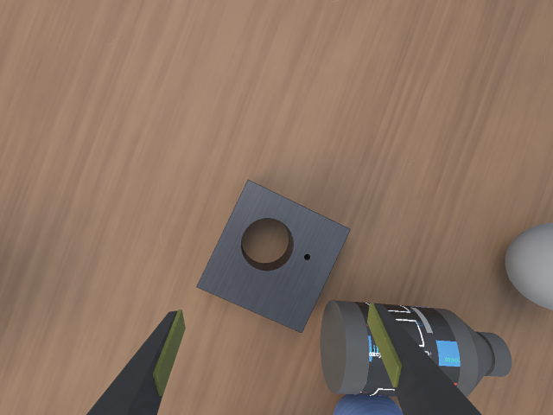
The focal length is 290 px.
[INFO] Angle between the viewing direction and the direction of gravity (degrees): 6°
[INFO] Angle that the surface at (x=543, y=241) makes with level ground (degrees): 76°
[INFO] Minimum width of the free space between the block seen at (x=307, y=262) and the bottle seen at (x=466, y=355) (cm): 1.2 cm
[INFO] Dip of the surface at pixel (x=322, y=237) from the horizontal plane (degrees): 0°
